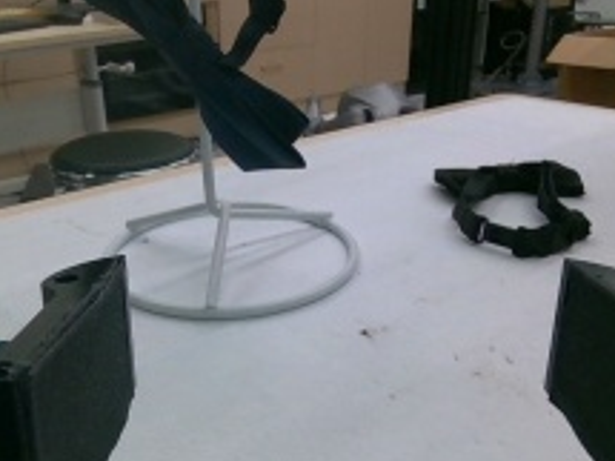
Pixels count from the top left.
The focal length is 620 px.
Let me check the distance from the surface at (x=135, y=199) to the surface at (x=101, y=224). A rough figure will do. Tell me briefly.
Just about 47 mm.

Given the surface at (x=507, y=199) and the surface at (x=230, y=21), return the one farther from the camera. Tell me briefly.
The farther one is the surface at (x=230, y=21).

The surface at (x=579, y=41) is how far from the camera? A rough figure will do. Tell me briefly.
About 2267 mm.

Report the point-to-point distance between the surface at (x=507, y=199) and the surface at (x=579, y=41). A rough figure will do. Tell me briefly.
That's roughly 2119 mm.

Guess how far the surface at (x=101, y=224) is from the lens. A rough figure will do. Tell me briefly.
It's 380 mm away.

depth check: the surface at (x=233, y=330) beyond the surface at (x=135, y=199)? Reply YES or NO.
NO

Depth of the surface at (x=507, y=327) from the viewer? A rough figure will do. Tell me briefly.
Roughly 274 mm from the viewpoint.

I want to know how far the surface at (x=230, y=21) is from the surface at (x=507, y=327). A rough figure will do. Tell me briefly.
About 2822 mm.

